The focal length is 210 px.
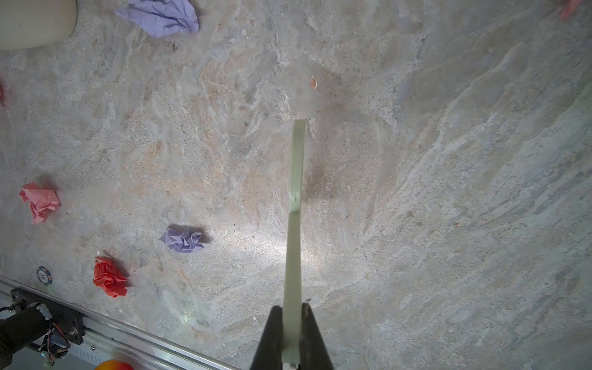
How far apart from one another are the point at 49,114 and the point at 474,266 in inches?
24.15

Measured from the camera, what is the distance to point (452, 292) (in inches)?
8.97

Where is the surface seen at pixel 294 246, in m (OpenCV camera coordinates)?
(0.005, 0.021, 0.102)

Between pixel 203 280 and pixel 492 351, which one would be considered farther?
pixel 203 280

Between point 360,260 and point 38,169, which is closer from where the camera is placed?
point 360,260

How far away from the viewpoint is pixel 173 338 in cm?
36.8

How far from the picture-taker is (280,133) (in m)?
0.24

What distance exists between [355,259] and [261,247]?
119 millimetres

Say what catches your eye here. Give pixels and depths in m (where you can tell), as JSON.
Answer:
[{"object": "tabletop", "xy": [416, 191], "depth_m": 0.216}, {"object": "brush", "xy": [295, 179]}, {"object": "paper scraps", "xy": [182, 240], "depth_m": 0.293}]

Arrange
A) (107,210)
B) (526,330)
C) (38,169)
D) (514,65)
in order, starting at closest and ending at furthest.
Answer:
(514,65) → (526,330) → (107,210) → (38,169)

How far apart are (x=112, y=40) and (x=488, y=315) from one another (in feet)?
1.79

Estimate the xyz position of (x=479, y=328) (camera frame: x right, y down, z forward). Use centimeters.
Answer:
(21.5, 13.2, 22.8)

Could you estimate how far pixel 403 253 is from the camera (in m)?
0.23

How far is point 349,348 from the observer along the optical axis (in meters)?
0.28

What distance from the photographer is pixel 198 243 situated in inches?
11.56

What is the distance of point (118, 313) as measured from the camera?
395 mm

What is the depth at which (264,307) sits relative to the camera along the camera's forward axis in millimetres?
301

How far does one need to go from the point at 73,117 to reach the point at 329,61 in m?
0.38
